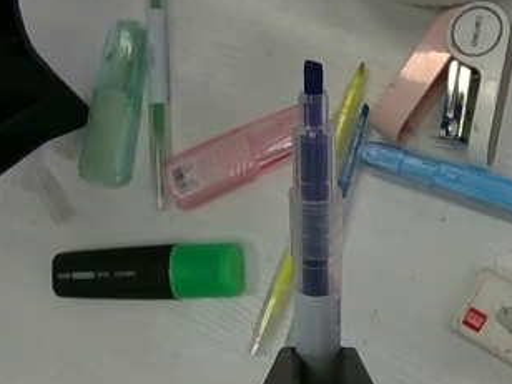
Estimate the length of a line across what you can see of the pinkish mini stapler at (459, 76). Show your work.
Physical size ≈ 4.3 cm
Edge pixels: (408, 61), (506, 91)
Size in pixels = √((506 - 408)² + (91 - 61)²) = 102 px
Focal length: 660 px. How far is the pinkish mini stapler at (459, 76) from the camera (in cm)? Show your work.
Distance = focal length × physical size / size in pixels = 660 × 4.3 / 102 = 27.8 cm
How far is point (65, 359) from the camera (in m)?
0.349
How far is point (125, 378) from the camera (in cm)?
33.8
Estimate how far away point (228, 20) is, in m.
0.325
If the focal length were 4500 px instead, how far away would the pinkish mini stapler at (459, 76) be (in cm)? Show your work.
Distance = focal length × physical size / size in pixels = 4500 × 4.3 / 102 = 189.7 cm
